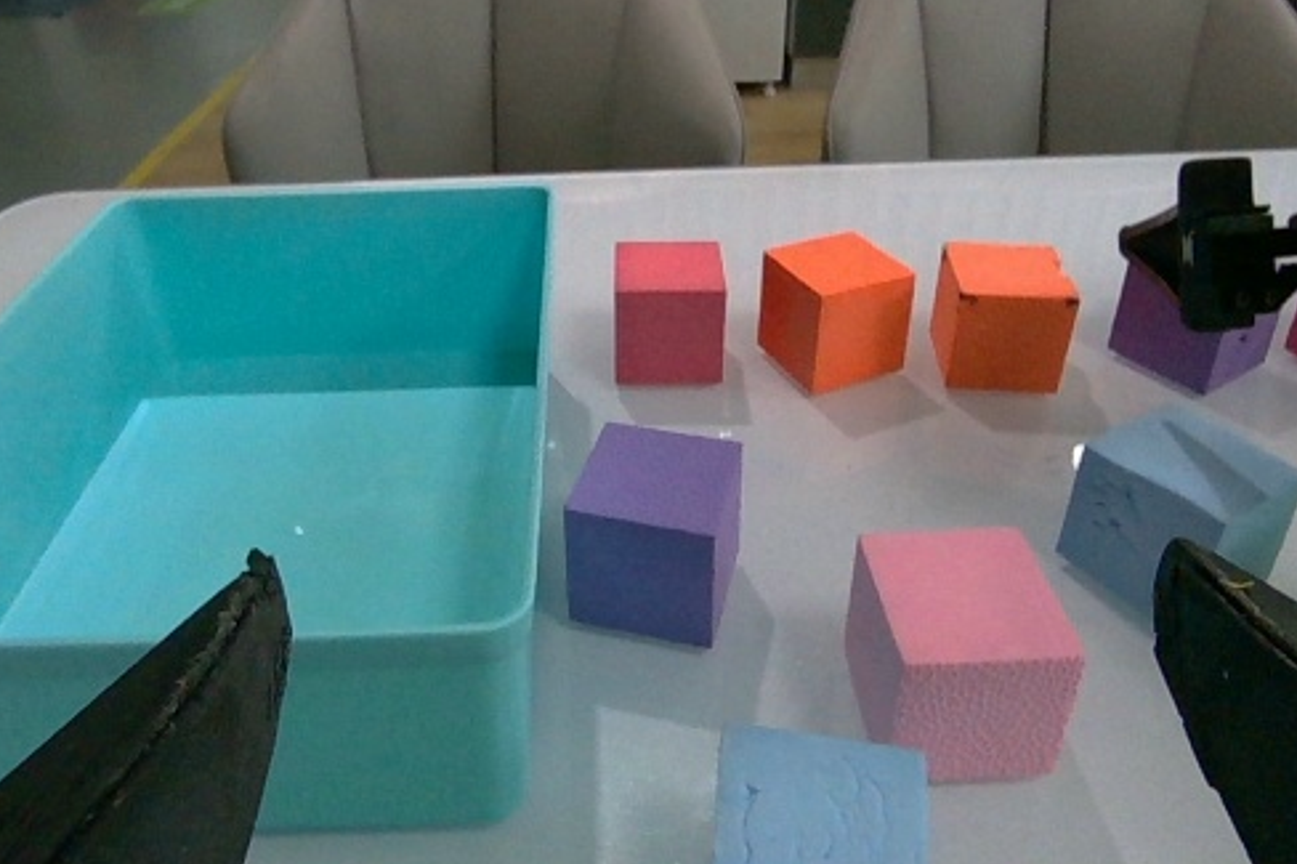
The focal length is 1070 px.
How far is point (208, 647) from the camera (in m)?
0.085
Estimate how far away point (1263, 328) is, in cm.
56.6
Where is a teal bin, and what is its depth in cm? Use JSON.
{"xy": [296, 378], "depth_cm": 60.1}
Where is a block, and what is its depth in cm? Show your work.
Location: (963, 652)
Endpoints: (960, 530), (969, 780)
Apparent span = sqrt((969 - 960)**2 + (780 - 530)**2) = 250 px
True span ~ 8.5 cm
Depth = focal length * true span / apparent span = 1070 * 8.5 / 250 = 36.4 cm
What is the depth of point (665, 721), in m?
0.395
